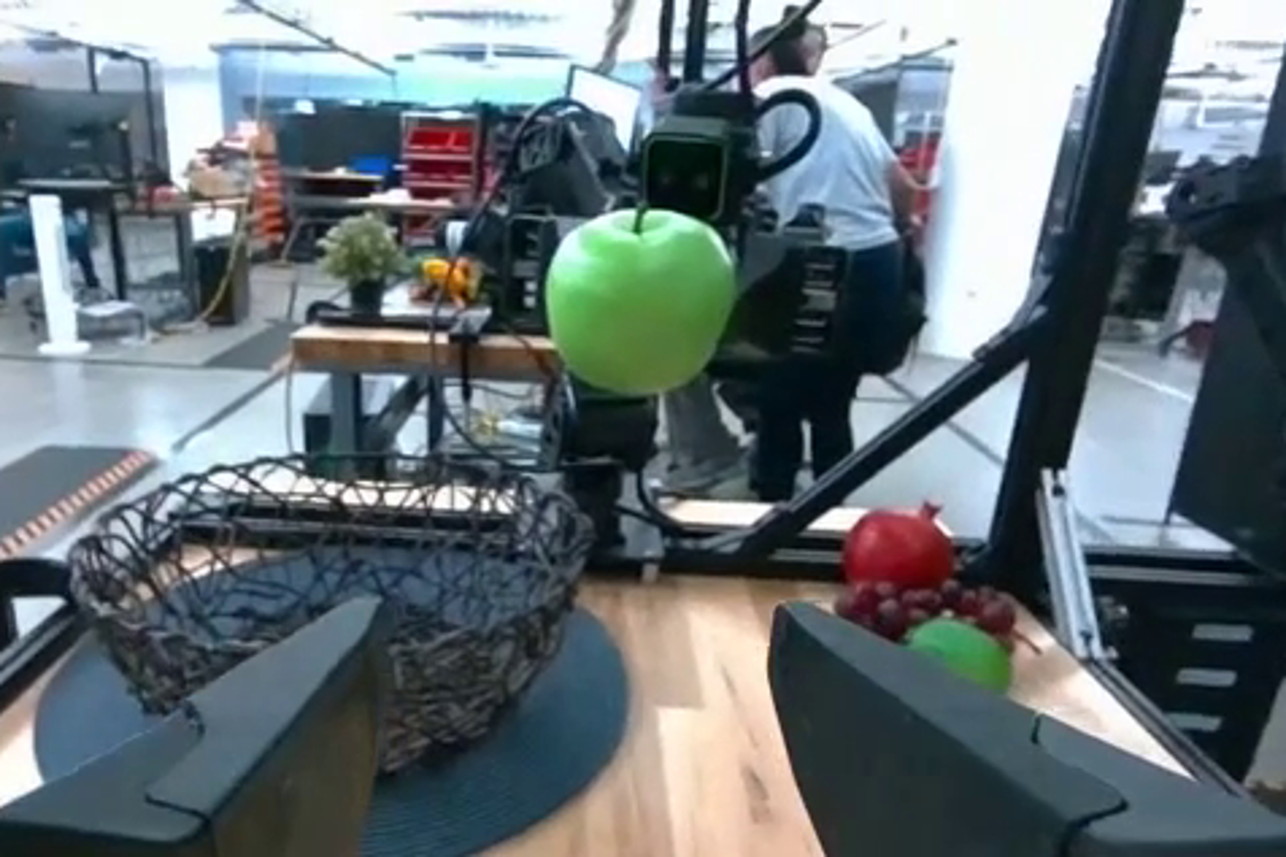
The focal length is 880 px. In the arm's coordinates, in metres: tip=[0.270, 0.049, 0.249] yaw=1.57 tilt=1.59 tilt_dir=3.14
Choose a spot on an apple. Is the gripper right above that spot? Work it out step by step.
Apple: at (644, 304)
Where the gripper would land: below the picture
Gap right in the picture: about 0.041 m
Gap up in the picture: about 0.258 m
Picture right, in the arm's axes = (cos(yaw), sin(yaw)) = (cos(1.57), sin(1.57)) = (0.001, 1.000)
Picture up, in the arm's axes = (-sin(yaw), cos(yaw)) = (-1.000, 0.001)
Move = gap right * picture right + gap up * picture up = 0.041 * (0.001, 1.000) + 0.258 * (-1.000, 0.001) = (-0.258, 0.041) m
Goal = tip + move = (0.270, 0.049) + (-0.258, 0.041) = (0.012, 0.090) m
Distance to move = sqrt((-0.258)^2 + 0.041^2) = 0.261 m
Lined up (within 0.02 m)? 0.261 >= 0.02, so no
